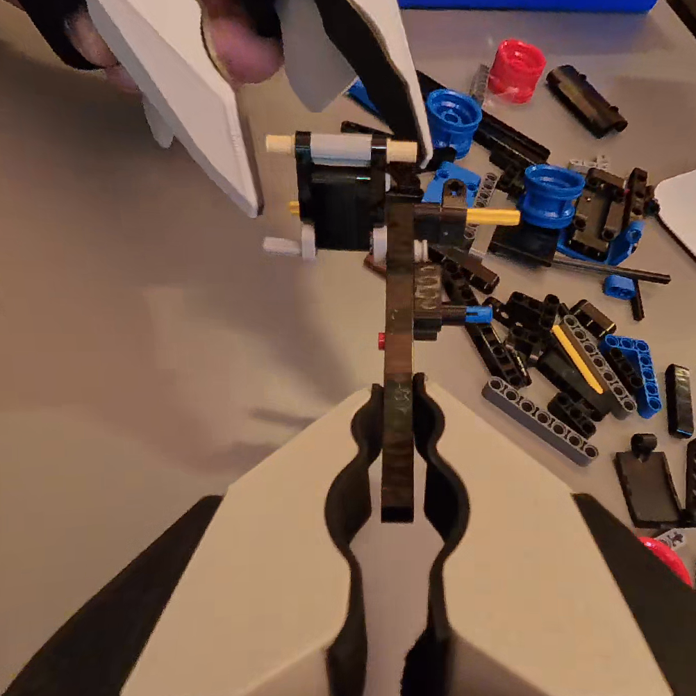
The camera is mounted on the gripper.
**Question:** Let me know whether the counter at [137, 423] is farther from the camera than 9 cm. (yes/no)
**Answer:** yes

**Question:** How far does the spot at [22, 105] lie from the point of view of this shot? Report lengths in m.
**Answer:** 0.292 m

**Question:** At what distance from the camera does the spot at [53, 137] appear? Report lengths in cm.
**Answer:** 28.4 cm

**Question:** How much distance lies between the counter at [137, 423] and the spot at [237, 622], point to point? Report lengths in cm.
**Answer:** 15.0 cm

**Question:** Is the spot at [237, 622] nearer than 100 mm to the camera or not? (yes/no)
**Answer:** yes

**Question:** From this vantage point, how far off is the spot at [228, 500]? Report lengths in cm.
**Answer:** 9.1 cm

